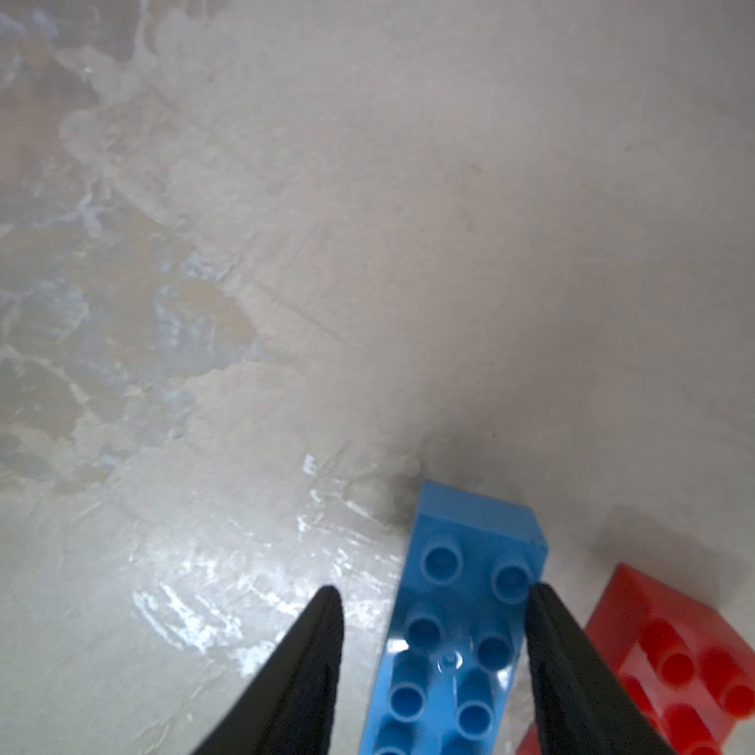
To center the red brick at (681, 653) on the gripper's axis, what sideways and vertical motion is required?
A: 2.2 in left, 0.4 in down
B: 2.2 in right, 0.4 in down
B
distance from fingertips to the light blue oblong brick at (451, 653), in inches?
0.3 in
